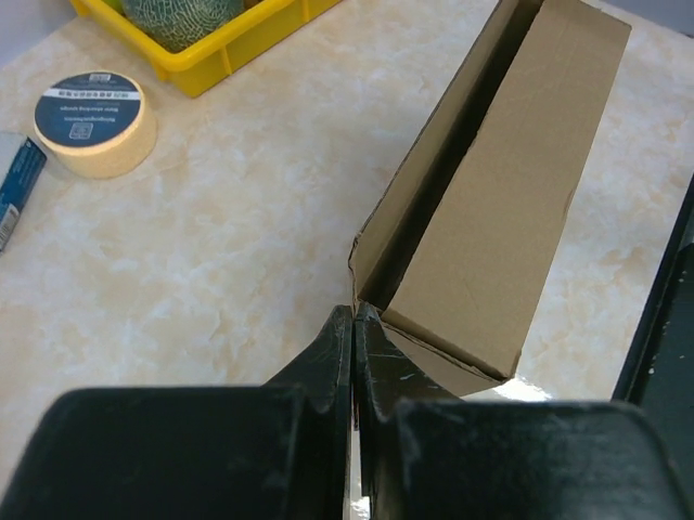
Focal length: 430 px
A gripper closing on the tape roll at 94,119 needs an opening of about 10 cm.
